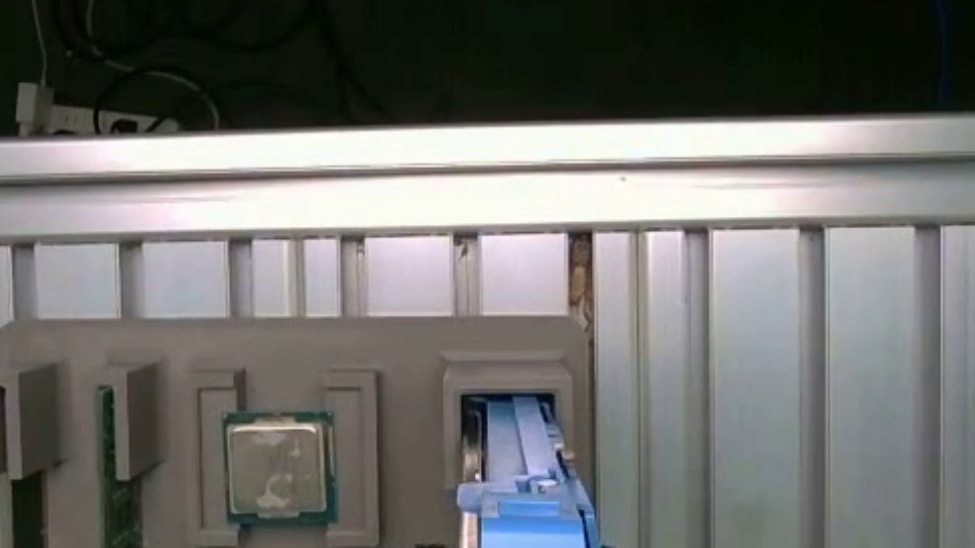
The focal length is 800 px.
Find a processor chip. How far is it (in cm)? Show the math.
Position in the image: (276, 452)
Edges: (280, 414), (280, 520)
Apparent size = 520 - 414 = 106 px
Actual size ≈ 3.6 cm
Depth = focal length × actual size / apparent size = 800 × 3.6 / 106 = 27.2 cm
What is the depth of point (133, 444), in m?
0.258
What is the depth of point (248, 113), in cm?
112.1
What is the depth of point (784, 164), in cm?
27.5
